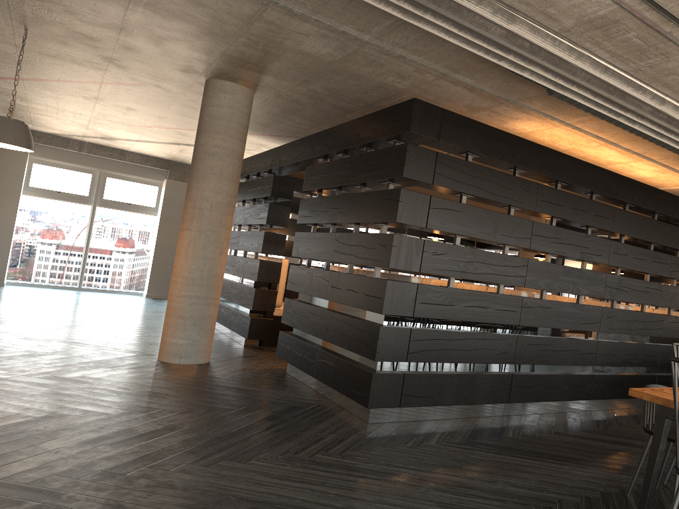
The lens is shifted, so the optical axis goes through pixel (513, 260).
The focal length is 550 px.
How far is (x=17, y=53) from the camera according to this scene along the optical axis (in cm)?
606

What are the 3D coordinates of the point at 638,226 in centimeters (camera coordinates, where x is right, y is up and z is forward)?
(149, 40, 664)

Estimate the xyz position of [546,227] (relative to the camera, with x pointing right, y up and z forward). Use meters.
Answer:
(0.32, 0.33, 5.67)

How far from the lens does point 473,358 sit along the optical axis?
5.16 metres

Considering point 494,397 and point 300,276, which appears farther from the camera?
point 300,276

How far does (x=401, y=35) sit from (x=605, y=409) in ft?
15.1

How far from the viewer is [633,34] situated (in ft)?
12.4

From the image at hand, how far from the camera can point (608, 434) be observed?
17.4 feet

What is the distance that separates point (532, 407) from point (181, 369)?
3.61 meters

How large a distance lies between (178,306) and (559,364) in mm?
4129

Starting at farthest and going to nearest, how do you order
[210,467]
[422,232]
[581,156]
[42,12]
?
[422,232]
[581,156]
[42,12]
[210,467]

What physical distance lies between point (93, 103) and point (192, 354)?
4.64 metres

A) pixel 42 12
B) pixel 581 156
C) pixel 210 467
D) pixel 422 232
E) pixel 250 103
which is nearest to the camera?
pixel 210 467

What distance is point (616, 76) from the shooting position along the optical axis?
361 centimetres

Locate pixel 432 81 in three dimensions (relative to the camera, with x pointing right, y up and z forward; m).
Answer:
(-0.78, 1.69, 5.21)

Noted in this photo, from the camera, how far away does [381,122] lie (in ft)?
16.6

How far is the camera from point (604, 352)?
6350 millimetres

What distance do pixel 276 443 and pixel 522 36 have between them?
310 centimetres

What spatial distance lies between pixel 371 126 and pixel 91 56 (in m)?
3.31

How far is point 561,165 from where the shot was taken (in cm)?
577

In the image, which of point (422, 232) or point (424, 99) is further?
point (422, 232)

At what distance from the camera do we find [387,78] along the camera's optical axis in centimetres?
529

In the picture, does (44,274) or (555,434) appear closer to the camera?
(555,434)
